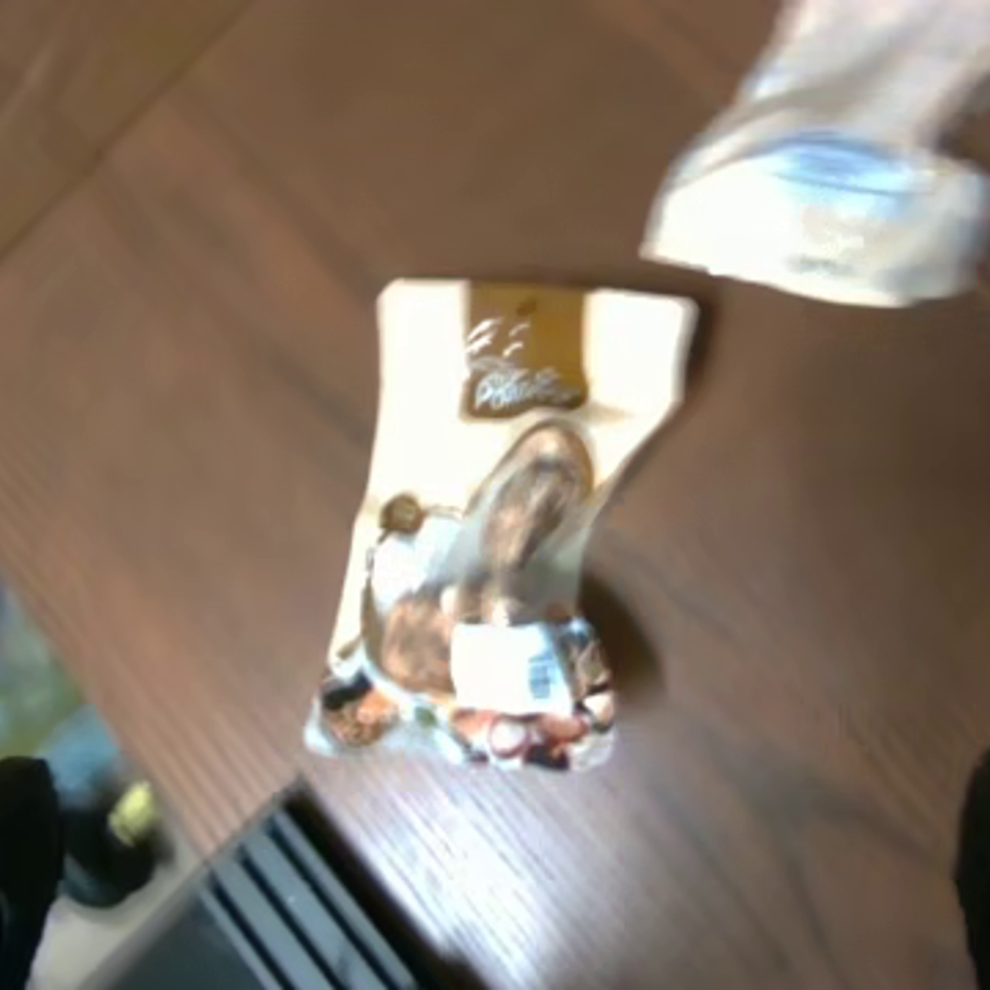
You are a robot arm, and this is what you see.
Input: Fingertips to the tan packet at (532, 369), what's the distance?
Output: 34 centimetres.
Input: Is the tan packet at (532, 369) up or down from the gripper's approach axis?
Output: Down.
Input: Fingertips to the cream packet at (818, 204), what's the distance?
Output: 35 centimetres.
